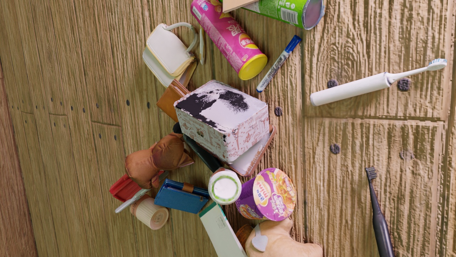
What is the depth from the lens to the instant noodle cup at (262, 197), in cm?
71.5
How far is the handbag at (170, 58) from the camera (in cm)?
87.1
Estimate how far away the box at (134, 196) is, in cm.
101.8
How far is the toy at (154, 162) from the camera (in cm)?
92.4
